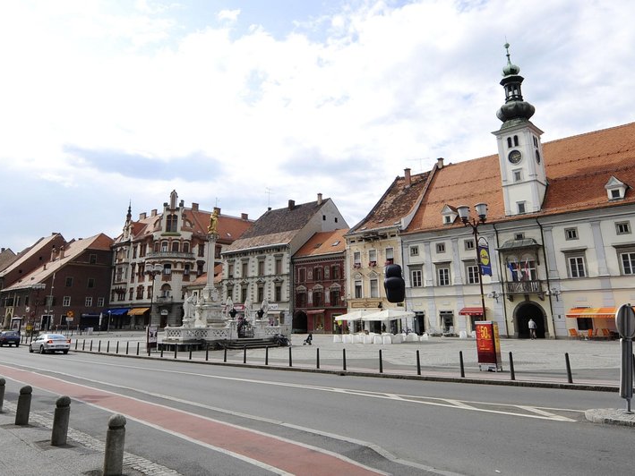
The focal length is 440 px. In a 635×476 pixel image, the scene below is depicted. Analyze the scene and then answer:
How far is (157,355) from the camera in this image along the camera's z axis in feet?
89.0

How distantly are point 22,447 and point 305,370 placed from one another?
12.3 meters

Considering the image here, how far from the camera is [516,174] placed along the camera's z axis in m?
40.1

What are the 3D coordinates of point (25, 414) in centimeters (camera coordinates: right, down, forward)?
(-541, 328, 804)

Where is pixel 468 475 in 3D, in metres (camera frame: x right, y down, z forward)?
(1.84, 2.90, 5.40)

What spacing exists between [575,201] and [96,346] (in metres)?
41.9

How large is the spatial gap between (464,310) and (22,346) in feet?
133

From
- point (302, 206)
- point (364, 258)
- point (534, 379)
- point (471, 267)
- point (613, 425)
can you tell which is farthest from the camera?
point (302, 206)

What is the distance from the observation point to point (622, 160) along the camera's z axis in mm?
36982

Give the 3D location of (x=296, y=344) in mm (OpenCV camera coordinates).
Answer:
(-1737, 8610, 35374)

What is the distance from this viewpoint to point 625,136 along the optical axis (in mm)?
39085

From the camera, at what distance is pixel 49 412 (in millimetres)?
9558

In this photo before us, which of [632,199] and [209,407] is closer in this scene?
[209,407]

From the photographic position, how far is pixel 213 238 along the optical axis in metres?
37.2

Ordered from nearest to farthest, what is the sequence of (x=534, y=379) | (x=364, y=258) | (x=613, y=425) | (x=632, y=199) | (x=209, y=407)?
(x=613, y=425) < (x=209, y=407) < (x=534, y=379) < (x=632, y=199) < (x=364, y=258)

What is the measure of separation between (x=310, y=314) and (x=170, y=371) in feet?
115

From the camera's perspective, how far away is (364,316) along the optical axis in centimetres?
3500

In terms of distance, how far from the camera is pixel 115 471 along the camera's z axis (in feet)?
17.2

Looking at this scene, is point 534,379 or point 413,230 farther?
point 413,230

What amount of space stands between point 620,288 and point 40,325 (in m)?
74.1

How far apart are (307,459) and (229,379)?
9844 millimetres

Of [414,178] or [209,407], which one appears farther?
[414,178]

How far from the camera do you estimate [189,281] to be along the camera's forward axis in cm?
6830
